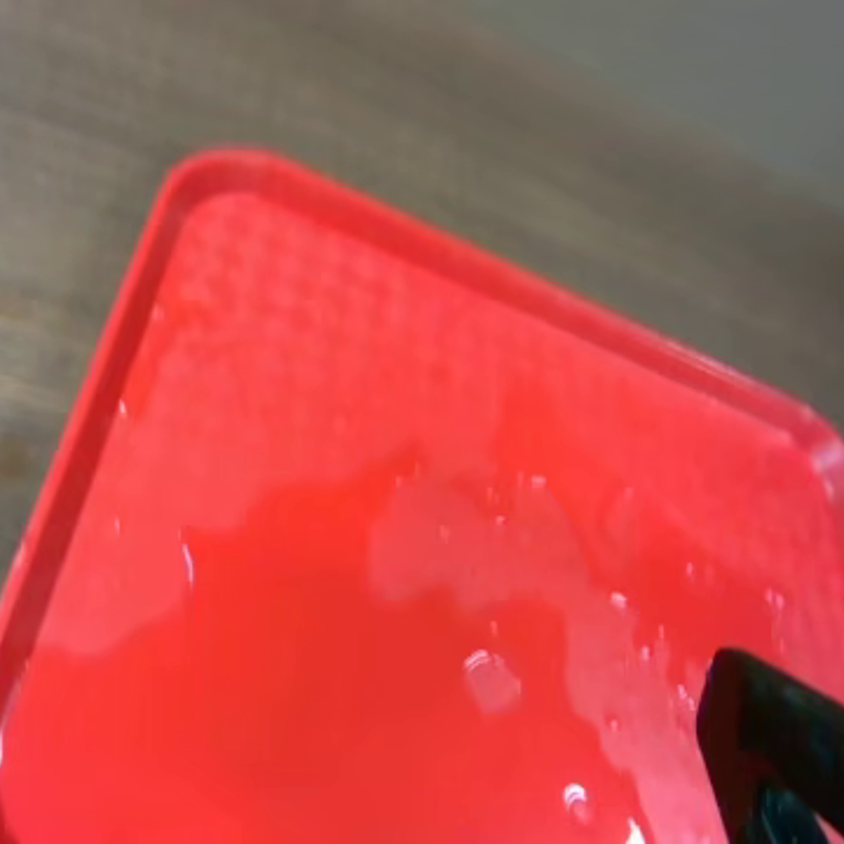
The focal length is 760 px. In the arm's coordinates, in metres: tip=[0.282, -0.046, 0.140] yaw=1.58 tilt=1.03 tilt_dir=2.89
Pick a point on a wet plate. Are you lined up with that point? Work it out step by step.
Wet plate: at (427, 512)
Spot straight below the gripper: (111, 781)
Offset right in the picture ~ 0.109 m
Offset up in the picture ~ 0.101 m
Picture right, in the arm's axes = (cos(yaw), sin(yaw)) = (cos(1.58), sin(1.58)) = (-0.009, 1.000)
Picture up, in the arm's axes = (-sin(yaw), cos(yaw)) = (-1.000, -0.009)
Move = offset right * picture right + offset up * picture up = 0.109 * (-0.009, 1.000) + 0.101 * (-1.000, -0.009) = (-0.102, 0.108) m
Goal = tip + move = (0.282, -0.046) + (-0.102, 0.108) = (0.180, 0.062) m
Distance to move = sqrt((-0.102)**2 + 0.108**2) = 0.149 m
Lined up (within 0.02 m)? 0.149 >= 0.02, so no
